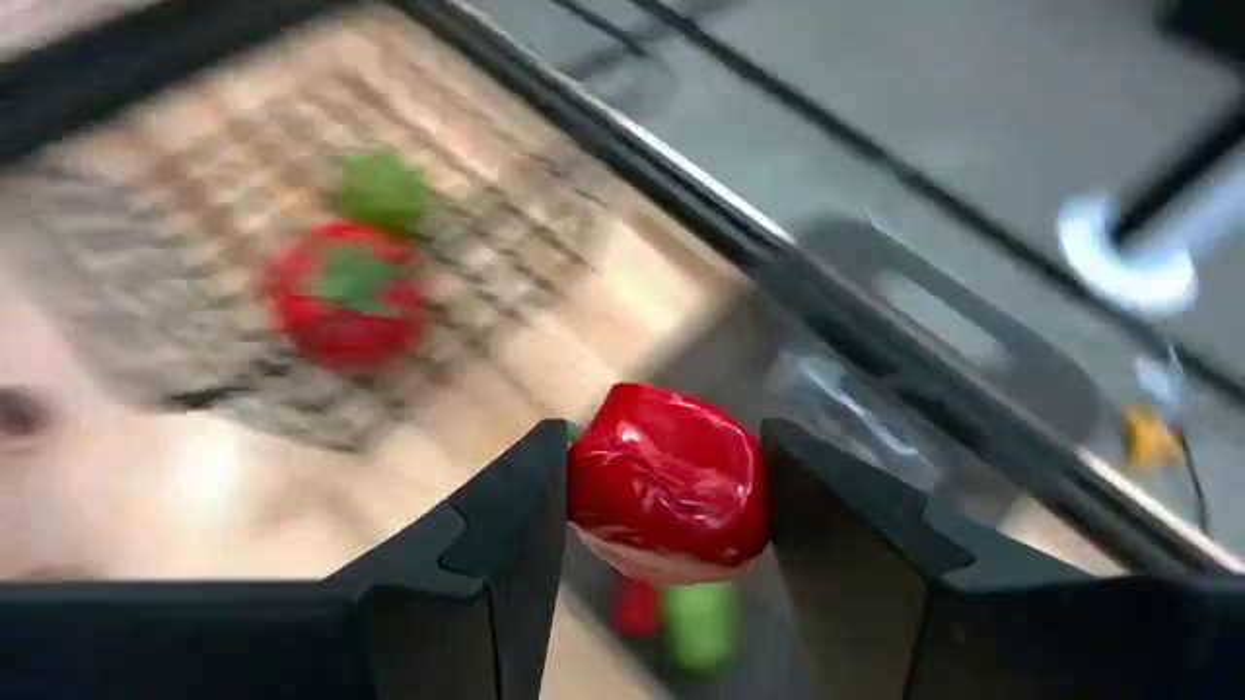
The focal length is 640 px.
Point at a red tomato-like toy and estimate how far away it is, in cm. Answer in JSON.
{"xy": [664, 459], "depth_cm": 9.4}
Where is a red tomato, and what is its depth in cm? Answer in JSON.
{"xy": [347, 300], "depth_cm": 27.1}
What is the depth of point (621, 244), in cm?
36.6
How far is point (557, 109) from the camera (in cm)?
40.1
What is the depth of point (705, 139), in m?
1.611
